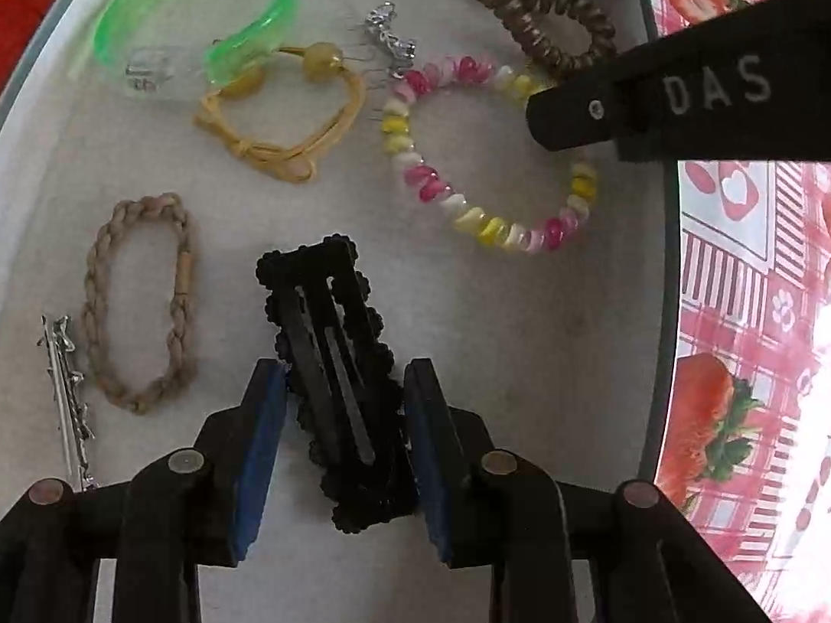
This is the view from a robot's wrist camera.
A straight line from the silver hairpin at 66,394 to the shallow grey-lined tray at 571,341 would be 15.8cm long.
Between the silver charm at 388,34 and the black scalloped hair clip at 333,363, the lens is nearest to the black scalloped hair clip.
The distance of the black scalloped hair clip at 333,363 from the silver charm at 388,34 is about 11.2cm.
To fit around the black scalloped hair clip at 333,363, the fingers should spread 2.7cm.
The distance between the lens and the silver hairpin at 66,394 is 12.3cm.
